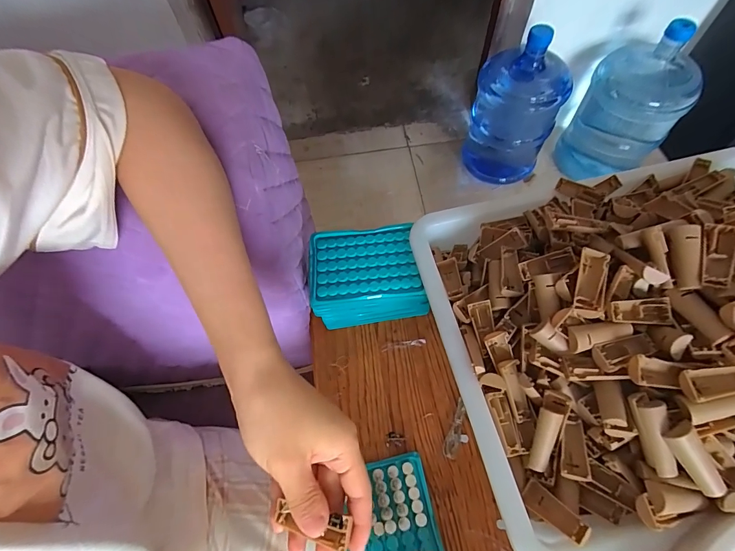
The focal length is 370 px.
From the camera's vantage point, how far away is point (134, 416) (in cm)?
35.4

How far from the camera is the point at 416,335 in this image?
464mm

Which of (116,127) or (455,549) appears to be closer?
(116,127)

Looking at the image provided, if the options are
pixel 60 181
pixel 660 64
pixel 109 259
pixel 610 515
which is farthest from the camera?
pixel 660 64

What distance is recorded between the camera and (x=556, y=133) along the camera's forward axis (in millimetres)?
1217

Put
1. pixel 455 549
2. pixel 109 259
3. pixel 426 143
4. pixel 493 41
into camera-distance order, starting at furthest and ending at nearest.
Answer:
pixel 426 143 → pixel 493 41 → pixel 455 549 → pixel 109 259

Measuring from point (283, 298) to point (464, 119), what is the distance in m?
1.129

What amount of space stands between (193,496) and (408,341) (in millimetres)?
277

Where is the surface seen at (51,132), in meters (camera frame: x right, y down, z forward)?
(-0.180, -0.082, 0.211)

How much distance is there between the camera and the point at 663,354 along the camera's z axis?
28.2cm

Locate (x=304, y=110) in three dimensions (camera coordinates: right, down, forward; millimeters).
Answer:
(-241, -631, 1410)

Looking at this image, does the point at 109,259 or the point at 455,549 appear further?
the point at 455,549

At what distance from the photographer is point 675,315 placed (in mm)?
289

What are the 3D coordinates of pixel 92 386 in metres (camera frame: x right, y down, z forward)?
(-0.238, 0.096, 0.320)

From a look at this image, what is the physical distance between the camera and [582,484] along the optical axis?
292mm

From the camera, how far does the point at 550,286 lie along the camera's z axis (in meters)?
0.307

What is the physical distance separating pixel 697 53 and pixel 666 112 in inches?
10.71

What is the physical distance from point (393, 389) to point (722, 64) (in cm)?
123.6

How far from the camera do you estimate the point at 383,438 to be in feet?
1.361

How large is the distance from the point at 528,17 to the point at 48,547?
1.203 metres

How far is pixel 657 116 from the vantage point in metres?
0.893

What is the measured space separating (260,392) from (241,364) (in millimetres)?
22

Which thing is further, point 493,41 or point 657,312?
point 493,41
